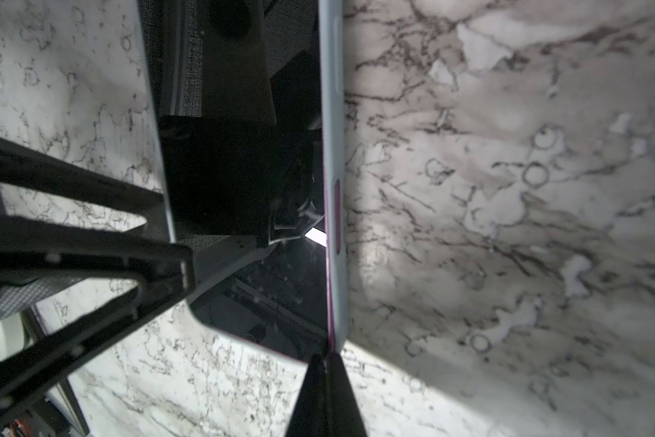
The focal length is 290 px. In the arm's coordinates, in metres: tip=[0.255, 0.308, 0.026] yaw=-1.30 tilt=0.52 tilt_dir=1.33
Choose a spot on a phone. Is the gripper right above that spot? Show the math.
Phone: pixel (294, 311)
Going straight down, the gripper lands at: (342, 343)
Gap right in the picture ≈ -0.016 m
Gap up in the picture ≈ 0.012 m
Picture right, in the arm's axes = (cos(yaw), sin(yaw)) = (cos(-1.30), sin(-1.30)) = (0.267, -0.964)
Picture up, in the arm's axes = (-sin(yaw), cos(yaw)) = (0.964, 0.267)
Move = gap right × picture right + gap up × picture up = -0.016 × (0.267, -0.964) + 0.012 × (0.964, 0.267) = (0.007, 0.019) m
Target = tip + move = (0.255, 0.308) + (0.007, 0.019) = (0.262, 0.327) m
Length of the move = √(0.007² + 0.019²) = 0.02025 m
Lined up (within 0.02 m)? 0.02025 ≥ 0.02, so no
